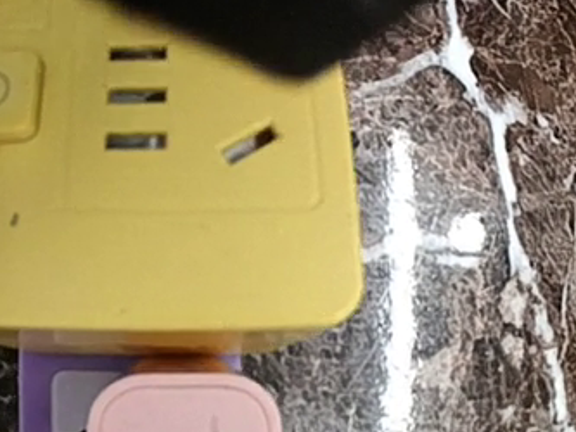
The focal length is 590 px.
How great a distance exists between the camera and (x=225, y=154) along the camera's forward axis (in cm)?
7.1

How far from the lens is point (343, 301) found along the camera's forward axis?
2.73 inches

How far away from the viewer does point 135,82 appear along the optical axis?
72 millimetres

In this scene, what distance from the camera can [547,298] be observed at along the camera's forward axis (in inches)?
7.18

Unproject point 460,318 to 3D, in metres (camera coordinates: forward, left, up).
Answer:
(0.174, -0.053, -0.031)

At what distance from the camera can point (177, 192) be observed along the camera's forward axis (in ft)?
0.227

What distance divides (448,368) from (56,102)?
13.9 centimetres

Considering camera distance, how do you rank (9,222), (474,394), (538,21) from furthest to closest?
1. (538,21)
2. (474,394)
3. (9,222)

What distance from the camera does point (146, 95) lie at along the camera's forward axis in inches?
2.83

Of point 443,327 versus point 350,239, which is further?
point 443,327

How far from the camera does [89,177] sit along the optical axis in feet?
0.223

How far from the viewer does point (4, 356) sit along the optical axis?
0.464 ft

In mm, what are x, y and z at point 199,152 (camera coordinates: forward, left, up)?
(71, 11, 8)

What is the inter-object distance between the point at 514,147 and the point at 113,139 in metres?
0.159

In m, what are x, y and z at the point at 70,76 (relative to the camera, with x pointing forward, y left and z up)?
(0.071, 0.028, 0.018)

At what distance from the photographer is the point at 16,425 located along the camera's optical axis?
0.138 m

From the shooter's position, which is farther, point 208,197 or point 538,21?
point 538,21

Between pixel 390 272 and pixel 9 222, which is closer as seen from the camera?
pixel 9 222

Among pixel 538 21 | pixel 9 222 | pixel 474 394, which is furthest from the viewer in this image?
pixel 538 21

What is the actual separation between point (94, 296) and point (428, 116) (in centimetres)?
14.7

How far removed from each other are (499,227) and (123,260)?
0.147 metres
